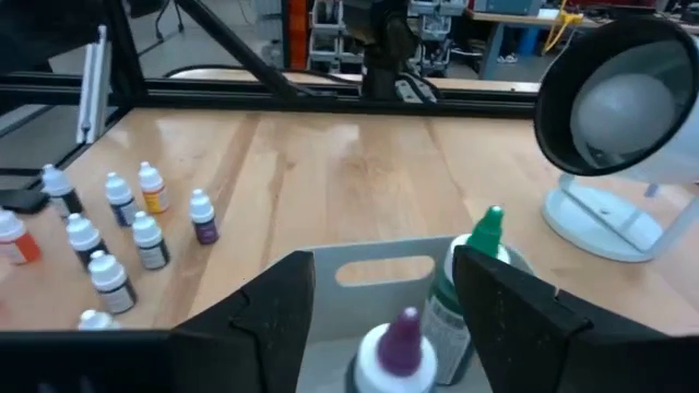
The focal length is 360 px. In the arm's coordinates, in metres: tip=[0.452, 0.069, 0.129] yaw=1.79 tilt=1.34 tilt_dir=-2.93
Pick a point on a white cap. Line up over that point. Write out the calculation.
White cap: pixel (200, 202)
Spot straight below the gripper: (378, 329)
Offset right in the image ≈ -0.126 m
Offset up in the image ≈ 0.146 m
Image right, in the arm's axes = (cos(yaw), sin(yaw)) = (cos(1.79), sin(1.79)) = (-0.217, 0.976)
Image up, in the arm's axes = (-sin(yaw), cos(yaw)) = (-0.976, -0.217)
Move = offset right × image right + offset up × image up = -0.126 × (-0.217, 0.976) + 0.146 × (-0.976, -0.217) = (-0.115, -0.155) m
Target = tip + move = (0.452, 0.069) + (-0.115, -0.155) = (0.337, -0.086) m
Distance to move = √((-0.115)² + (-0.155)²) = 0.193 m
Already lined up (within 0.02 m)? 0.193 ≥ 0.02, so no
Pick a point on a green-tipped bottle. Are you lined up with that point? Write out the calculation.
Green-tipped bottle: pixel (445, 331)
Spot straight below the gripper: (378, 329)
Offset right in the image ≈ 0.038 m
Offset up in the image ≈ 0.029 m
Image right, in the arm's axes = (cos(yaw), sin(yaw)) = (cos(1.79), sin(1.79)) = (-0.217, 0.976)
Image up, in the arm's axes = (-sin(yaw), cos(yaw)) = (-0.976, -0.217)
Move = offset right × image right + offset up × image up = 0.038 × (-0.217, 0.976) + 0.029 × (-0.976, -0.217) = (-0.037, 0.031) m
Target = tip + move = (0.452, 0.069) + (-0.037, 0.031) = (0.415, 0.100) m
Distance to move = √((-0.037)² + 0.031²) = 0.048 m
Lined up (within 0.02 m)? 0.048 ≥ 0.02, so no
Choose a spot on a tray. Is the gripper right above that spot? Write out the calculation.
Tray: pixel (369, 304)
Spot straight below the gripper: (378, 329)
Offset right in the image ≈ 0.003 m
Offset up in the image ≈ 0.064 m
Image right, in the arm's axes = (cos(yaw), sin(yaw)) = (cos(1.79), sin(1.79)) = (-0.217, 0.976)
Image up, in the arm's axes = (-sin(yaw), cos(yaw)) = (-0.976, -0.217)
Move = offset right × image right + offset up × image up = 0.003 × (-0.217, 0.976) + 0.064 × (-0.976, -0.217) = (-0.063, -0.011) m
Target = tip + move = (0.452, 0.069) + (-0.063, -0.011) = (0.389, 0.058) m
Distance to move = √((-0.063)² + (-0.011)²) = 0.064 m
Lined up (within 0.02 m)? 0.064 ≥ 0.02, so no
